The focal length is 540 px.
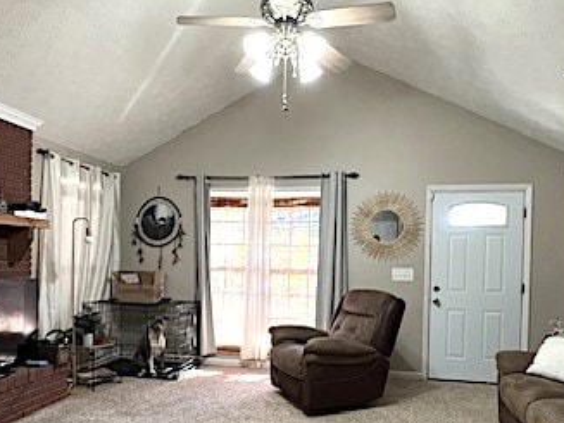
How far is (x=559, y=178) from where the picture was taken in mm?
5615

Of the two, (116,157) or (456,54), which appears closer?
(456,54)

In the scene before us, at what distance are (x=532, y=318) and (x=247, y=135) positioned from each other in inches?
143

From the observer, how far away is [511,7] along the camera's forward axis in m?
3.54

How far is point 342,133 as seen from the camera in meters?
6.08

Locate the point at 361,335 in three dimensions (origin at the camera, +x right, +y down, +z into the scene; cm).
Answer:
(72, 114, 486)

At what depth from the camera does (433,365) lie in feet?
18.5

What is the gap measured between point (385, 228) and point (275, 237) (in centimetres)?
124

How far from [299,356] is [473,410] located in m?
1.54

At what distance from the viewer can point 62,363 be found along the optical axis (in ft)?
15.2

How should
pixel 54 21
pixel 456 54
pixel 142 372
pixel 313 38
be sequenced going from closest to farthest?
pixel 313 38, pixel 54 21, pixel 456 54, pixel 142 372

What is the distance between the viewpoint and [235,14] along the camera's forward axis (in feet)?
15.5

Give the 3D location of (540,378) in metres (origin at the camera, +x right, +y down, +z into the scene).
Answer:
(1.73, 1.13, 3.55)

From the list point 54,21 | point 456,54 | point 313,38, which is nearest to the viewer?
point 313,38

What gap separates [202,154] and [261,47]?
3328 millimetres

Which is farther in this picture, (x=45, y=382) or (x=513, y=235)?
(x=513, y=235)

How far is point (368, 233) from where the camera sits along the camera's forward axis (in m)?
5.90

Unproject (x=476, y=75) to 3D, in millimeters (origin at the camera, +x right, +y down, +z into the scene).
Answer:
(1668, -1142, 4829)

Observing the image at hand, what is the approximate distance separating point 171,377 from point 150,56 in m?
3.08

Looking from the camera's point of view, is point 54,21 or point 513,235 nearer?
point 54,21

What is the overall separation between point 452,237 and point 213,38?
3.08m

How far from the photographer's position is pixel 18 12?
3594 mm

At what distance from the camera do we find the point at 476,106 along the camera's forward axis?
5.59m
